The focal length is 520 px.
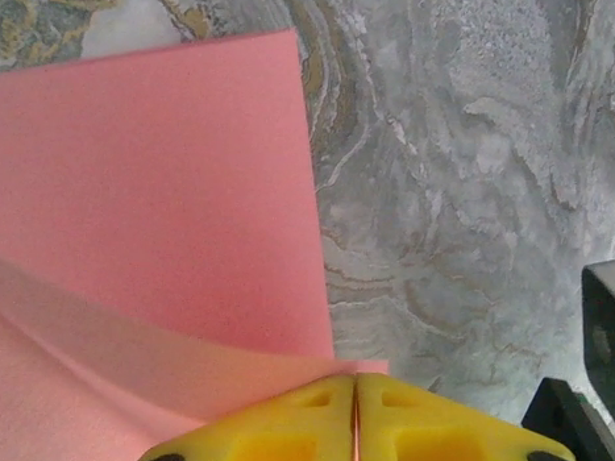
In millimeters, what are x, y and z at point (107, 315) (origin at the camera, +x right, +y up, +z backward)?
(-35, -15, -95)

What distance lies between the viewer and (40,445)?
0.311 feet

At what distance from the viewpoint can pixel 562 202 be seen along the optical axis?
23.6cm

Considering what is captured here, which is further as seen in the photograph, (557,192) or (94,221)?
(557,192)

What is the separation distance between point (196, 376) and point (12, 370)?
0.102 feet

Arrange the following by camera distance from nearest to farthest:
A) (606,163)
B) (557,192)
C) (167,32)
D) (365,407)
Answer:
1. (365,407)
2. (167,32)
3. (557,192)
4. (606,163)

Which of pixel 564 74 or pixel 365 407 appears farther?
pixel 564 74

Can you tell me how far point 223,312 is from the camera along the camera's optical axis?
0.365 feet

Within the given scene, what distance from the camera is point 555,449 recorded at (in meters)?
0.063

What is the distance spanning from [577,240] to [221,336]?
0.715ft

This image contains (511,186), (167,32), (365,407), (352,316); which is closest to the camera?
(365,407)

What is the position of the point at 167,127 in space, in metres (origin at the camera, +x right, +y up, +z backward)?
(-0.026, 0.019, -0.097)

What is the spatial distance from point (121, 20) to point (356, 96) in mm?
61

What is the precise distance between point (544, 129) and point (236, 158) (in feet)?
0.507

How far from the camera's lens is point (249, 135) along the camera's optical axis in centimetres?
10.9

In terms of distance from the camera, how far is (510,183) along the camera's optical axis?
0.649 feet

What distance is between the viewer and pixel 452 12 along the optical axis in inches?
5.95

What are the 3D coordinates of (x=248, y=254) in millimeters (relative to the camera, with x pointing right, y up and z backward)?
(-13, -5, -113)

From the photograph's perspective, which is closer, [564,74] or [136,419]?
[136,419]

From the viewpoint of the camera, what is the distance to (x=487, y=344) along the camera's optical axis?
0.212m

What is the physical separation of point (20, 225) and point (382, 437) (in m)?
0.064

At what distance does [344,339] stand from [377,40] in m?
0.083

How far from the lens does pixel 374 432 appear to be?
69 mm
